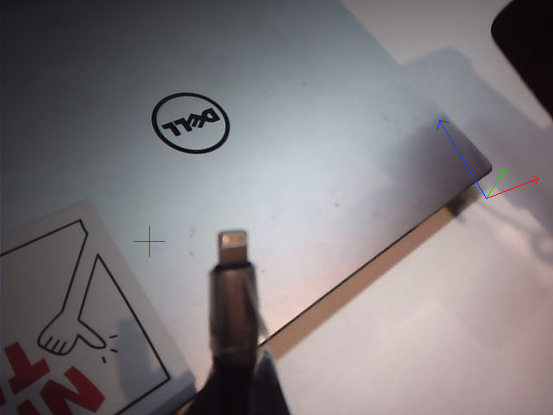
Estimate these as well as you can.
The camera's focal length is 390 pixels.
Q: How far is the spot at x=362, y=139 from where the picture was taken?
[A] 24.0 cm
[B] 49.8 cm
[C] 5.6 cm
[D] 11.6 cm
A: [A]
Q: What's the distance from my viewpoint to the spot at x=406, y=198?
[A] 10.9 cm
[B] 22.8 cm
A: [B]
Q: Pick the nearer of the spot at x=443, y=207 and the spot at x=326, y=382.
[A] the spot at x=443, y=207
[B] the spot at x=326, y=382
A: [B]
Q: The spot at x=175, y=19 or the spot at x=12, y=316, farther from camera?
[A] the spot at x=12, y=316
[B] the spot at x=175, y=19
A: [B]
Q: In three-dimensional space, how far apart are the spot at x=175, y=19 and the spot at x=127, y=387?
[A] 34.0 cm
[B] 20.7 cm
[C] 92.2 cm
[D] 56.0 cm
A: [B]
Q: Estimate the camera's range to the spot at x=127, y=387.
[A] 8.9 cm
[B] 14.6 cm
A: [B]
